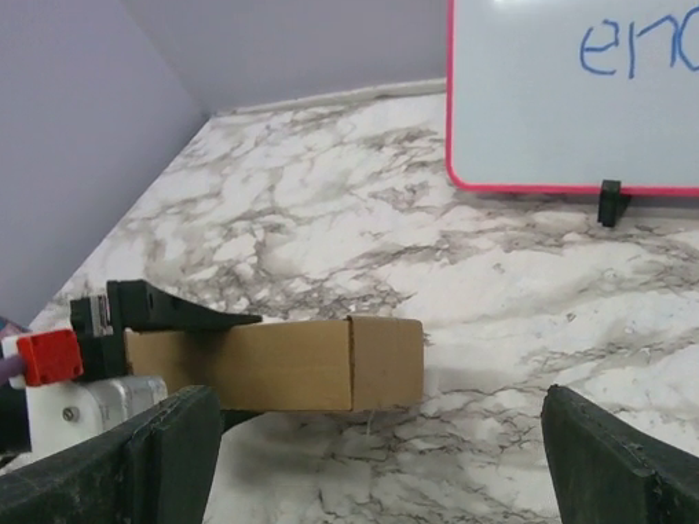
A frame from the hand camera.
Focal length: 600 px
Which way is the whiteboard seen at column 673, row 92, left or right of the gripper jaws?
Right
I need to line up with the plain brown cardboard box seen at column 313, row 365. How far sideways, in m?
0.042 m to the left
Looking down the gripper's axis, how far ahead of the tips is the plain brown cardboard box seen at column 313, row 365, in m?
0.111 m
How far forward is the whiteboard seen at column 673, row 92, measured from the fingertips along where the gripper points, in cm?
29.7 cm
